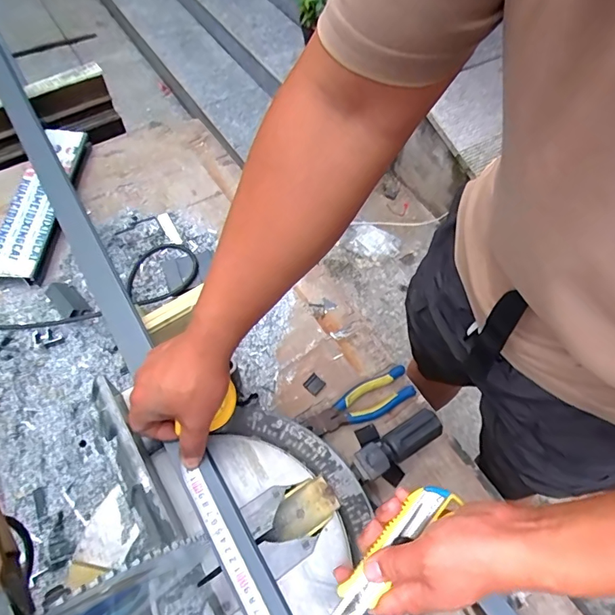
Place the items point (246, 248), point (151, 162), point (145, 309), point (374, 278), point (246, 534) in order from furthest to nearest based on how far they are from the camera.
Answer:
point (374, 278)
point (151, 162)
point (145, 309)
point (246, 534)
point (246, 248)

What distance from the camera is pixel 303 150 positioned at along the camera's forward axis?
320mm

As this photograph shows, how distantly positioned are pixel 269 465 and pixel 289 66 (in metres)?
1.882

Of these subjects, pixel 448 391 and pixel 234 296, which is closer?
pixel 234 296

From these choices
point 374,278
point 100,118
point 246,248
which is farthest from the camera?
point 374,278

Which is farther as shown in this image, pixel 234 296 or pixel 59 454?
pixel 59 454

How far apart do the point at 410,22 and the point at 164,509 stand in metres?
0.443

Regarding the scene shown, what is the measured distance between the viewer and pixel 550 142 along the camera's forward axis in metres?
0.255

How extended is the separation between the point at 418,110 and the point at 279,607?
1.529 ft

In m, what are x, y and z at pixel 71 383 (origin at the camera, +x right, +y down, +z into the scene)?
(-0.333, 0.108, 0.623)

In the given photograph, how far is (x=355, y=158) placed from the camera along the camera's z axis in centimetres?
32.3

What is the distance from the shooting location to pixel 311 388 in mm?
642

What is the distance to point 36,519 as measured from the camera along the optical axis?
0.517m

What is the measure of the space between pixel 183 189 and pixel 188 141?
14.1 cm

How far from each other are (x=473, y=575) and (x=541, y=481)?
0.416m

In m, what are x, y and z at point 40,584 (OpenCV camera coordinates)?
(-0.298, 0.309, 0.493)

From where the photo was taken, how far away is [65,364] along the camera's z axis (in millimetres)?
644

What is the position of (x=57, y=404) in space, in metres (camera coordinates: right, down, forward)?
(-0.341, 0.132, 0.602)

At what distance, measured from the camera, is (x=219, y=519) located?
45.3 centimetres

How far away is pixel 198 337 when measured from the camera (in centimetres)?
40.1

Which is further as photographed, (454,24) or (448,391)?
(448,391)

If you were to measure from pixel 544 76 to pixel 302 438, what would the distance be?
0.447 m

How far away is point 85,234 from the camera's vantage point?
75.1cm
